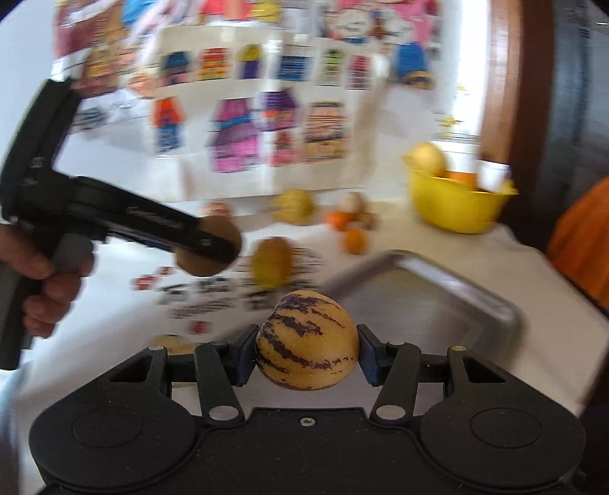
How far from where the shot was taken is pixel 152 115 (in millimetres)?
310

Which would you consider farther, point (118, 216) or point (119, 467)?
point (118, 216)

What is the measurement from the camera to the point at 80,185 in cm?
10.4

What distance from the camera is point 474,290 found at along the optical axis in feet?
0.987

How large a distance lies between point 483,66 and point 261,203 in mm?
529

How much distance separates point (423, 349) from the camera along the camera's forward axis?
0.245 meters

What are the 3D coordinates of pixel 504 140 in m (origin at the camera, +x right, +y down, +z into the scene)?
(0.384, -0.239, 0.419)

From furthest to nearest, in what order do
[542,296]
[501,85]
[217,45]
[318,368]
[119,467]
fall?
[501,85] → [542,296] → [217,45] → [318,368] → [119,467]

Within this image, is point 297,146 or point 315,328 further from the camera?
point 297,146

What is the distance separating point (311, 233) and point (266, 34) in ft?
1.006

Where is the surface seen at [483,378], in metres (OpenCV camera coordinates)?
(0.055, 0.036, 0.071)

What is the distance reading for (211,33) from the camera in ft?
0.878

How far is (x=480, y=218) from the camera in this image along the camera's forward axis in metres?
0.399

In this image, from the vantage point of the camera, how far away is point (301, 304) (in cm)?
11.9

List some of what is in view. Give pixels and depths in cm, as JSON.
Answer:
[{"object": "yellow purple-striped melon", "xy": [306, 339], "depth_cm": 10.9}]

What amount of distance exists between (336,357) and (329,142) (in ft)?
1.318

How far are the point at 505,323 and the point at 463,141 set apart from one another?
0.290 meters

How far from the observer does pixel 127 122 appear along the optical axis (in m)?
0.301
